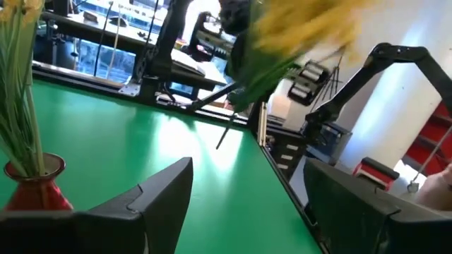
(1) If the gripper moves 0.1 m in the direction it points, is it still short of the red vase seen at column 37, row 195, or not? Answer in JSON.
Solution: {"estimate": false}
